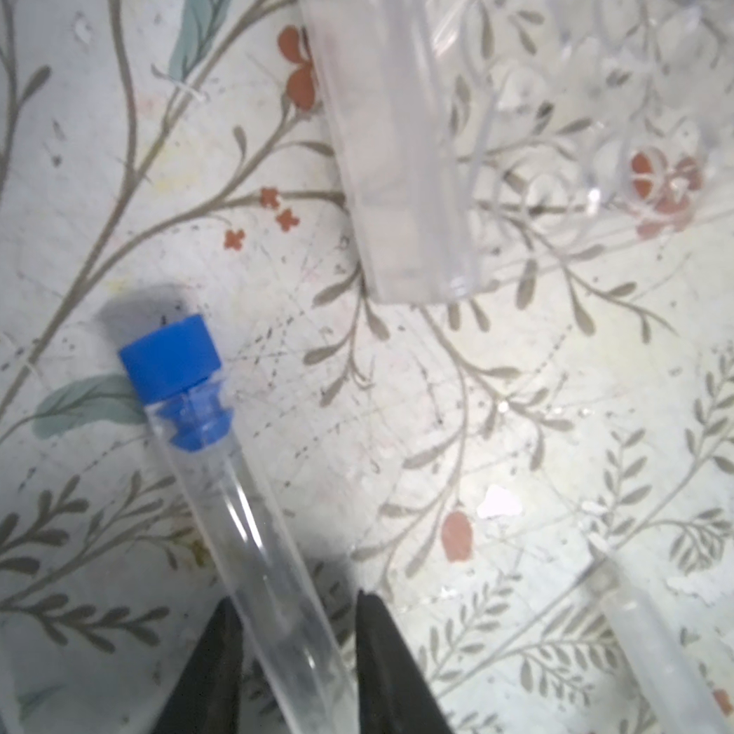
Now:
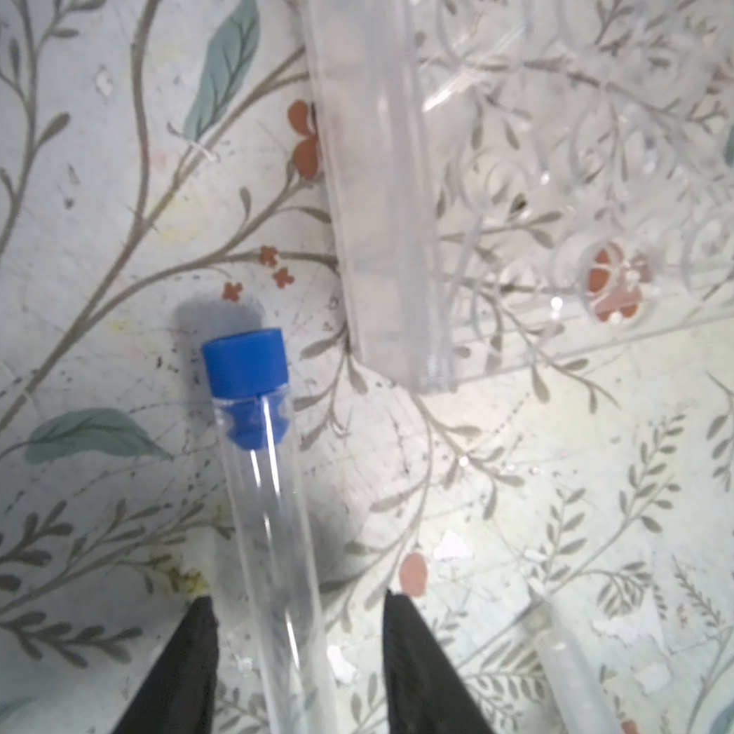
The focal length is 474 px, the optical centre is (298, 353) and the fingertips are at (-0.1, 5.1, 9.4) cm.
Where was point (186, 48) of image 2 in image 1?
out of view
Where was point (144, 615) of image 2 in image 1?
[169, 593]
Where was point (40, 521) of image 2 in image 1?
[54, 498]
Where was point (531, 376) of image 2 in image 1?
[572, 307]
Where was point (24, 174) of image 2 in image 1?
[9, 134]
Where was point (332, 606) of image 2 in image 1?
[370, 574]
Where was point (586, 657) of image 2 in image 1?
[663, 618]
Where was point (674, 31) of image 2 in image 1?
out of view
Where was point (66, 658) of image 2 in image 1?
[93, 643]
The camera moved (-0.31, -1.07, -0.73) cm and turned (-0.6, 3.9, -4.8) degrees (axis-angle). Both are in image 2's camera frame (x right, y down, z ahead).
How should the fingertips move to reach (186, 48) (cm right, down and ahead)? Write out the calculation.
Match in image 1: out of view, so can't triangulate
Depth ≈ 9.0 cm
Right of the camera ≈ -2.1 cm
Down from the camera ≈ -5.4 cm
Offset = (right, down, depth) − fingertips = (-2.1, -5.4, 9.0) − (-0.1, 5.1, 9.4) = (-2.0, -10.5, -0.4) cm
Is that point where the fingertips would close? no
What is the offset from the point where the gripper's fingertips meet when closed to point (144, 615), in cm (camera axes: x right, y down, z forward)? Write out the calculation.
Match in image 1: (169, 593)
Lens distortion: small
Without the rotation = (169, 593) rotated by (0.6, -3.9, 4.8) degrees = (114, 579)
Shift in y = 579 − 615 = -36 px
Pixels from centre = 579 − 353 = 226 px
Depth = (focal length × move down − pixels from centre × move ahead) / shift = (474 × (-1.07) − 226 × (-0.73)) / (-36) = (-507.18 − (-164.98)) / (-36) = -342.2 / (-36) = 9.5 cm
Right of the camera ≈ -3.1 cm
Down from the camera ≈ 4.9 cm
Offset = (right, down, depth) − fingertips = (-3.1, 4.9, 9.5) − (-0.1, 5.1, 9.4) = (-3.0, -0.2, 0.1) cm
Is that point where the fingertips would close? maybe
